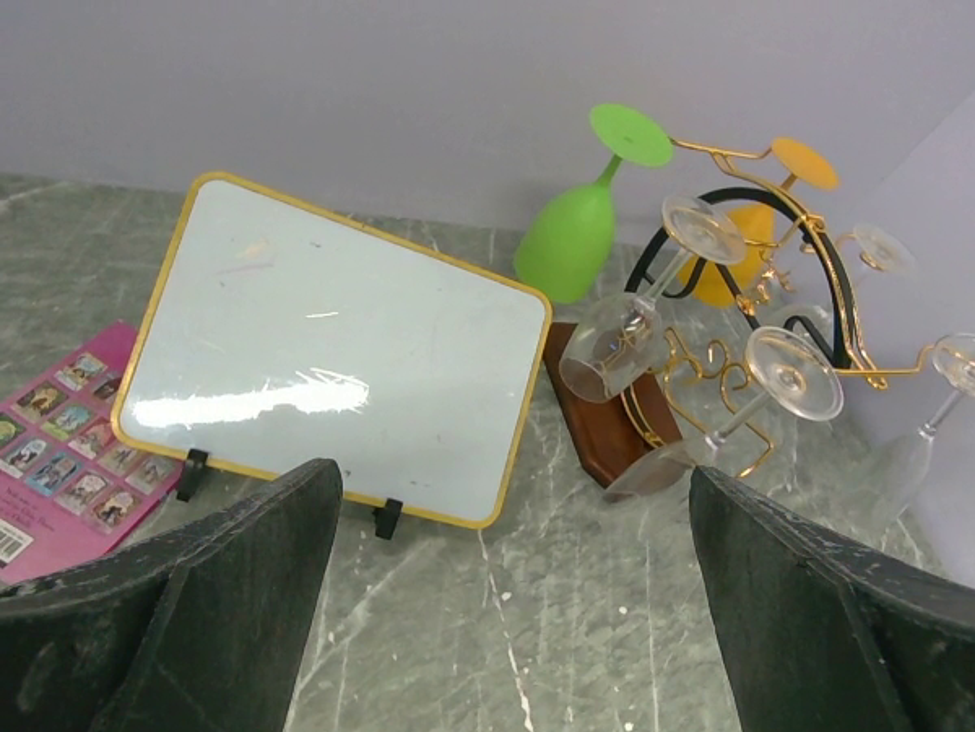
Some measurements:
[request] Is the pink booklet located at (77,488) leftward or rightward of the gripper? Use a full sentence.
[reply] The lateral correction needed for the pink booklet located at (77,488) is to the left.
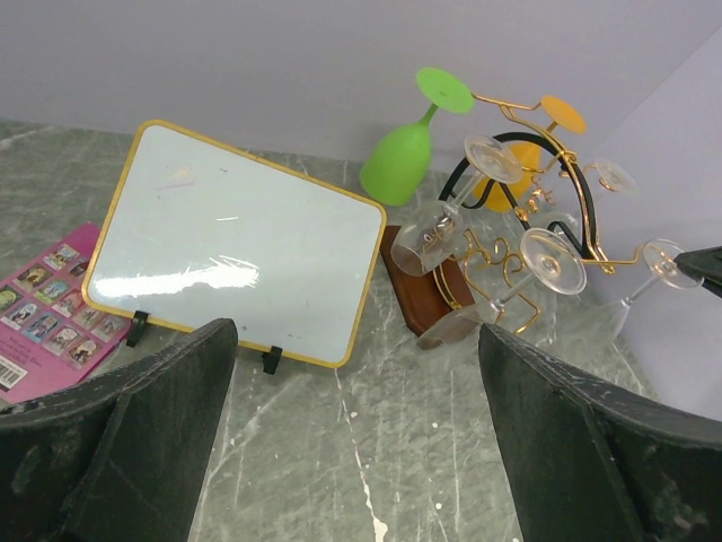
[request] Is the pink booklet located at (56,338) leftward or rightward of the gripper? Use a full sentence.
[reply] The lateral correction needed for the pink booklet located at (56,338) is to the left.
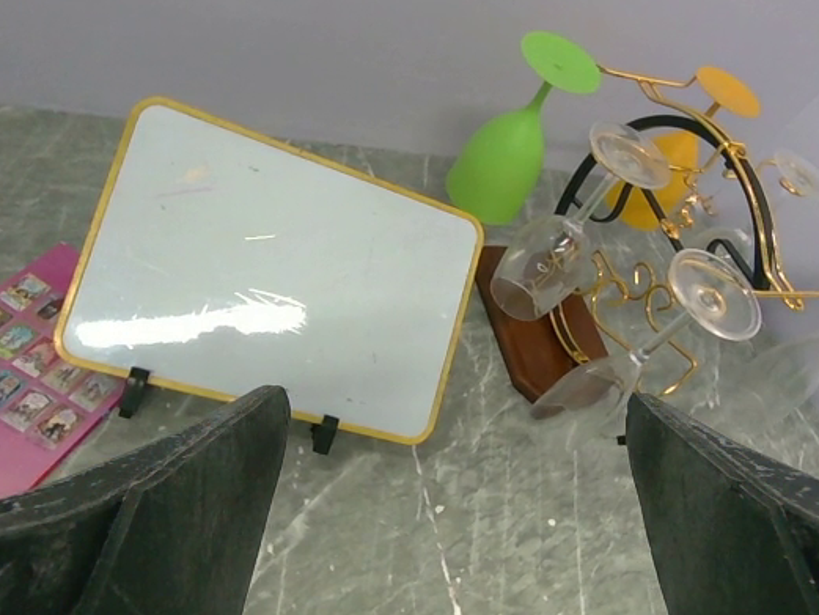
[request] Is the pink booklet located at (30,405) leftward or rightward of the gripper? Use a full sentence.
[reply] The lateral correction needed for the pink booklet located at (30,405) is to the left.
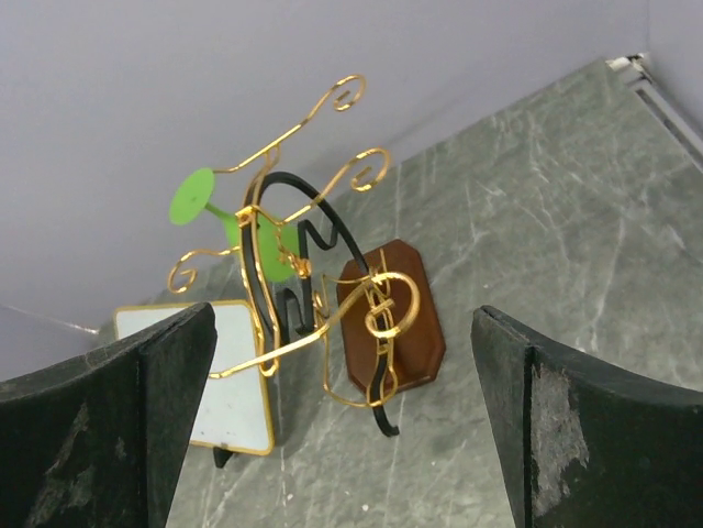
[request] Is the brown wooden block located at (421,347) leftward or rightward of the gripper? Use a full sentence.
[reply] The lateral correction needed for the brown wooden block located at (421,347) is to the right.
